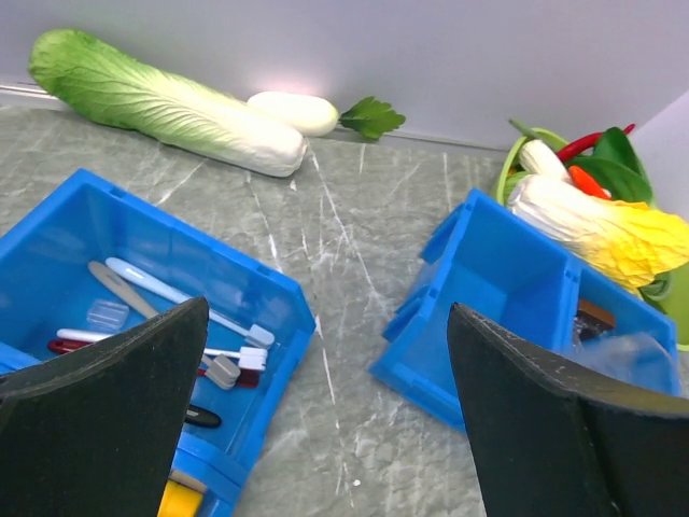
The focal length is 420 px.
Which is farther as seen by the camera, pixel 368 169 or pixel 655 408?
pixel 368 169

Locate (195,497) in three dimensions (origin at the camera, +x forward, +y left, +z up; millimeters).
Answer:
(327, 116, -185)

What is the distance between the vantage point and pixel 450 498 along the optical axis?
1.406 feet

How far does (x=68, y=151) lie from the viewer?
46.9 centimetres

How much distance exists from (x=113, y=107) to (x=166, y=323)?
446mm

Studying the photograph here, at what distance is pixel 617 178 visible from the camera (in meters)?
0.631

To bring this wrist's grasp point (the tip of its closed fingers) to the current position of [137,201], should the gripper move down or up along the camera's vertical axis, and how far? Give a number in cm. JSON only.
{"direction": "up", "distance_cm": 6.6}

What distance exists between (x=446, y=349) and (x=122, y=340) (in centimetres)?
45.5

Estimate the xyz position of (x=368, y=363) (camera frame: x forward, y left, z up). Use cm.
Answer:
(47.1, -2.9, -11.4)

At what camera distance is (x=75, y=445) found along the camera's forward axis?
0.254ft

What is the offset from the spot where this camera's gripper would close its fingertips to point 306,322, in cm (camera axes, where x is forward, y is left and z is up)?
(24.2, 2.8, -3.9)

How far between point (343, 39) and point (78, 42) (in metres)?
0.301

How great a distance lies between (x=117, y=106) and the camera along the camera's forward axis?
1.519ft

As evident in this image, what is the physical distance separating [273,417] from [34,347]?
220 mm

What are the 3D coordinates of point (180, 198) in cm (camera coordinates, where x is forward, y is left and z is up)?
(49.0, 19.0, 7.3)

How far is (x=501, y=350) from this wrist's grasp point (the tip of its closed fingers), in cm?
6.7

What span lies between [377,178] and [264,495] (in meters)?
0.430

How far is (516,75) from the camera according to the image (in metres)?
0.623

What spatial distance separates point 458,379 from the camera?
13.3 centimetres

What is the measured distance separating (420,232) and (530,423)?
20.64 inches

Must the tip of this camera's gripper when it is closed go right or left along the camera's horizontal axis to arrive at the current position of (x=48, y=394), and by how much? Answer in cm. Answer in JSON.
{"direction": "left", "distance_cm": 4.4}

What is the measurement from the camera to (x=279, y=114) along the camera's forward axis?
0.569 m

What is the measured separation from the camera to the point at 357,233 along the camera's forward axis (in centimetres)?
55.6

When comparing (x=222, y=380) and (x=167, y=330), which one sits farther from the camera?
(x=222, y=380)

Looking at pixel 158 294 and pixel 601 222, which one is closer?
pixel 158 294

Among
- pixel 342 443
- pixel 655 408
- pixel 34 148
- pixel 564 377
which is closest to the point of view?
pixel 655 408

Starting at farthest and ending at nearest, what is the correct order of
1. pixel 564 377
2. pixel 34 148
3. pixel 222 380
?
pixel 34 148, pixel 222 380, pixel 564 377
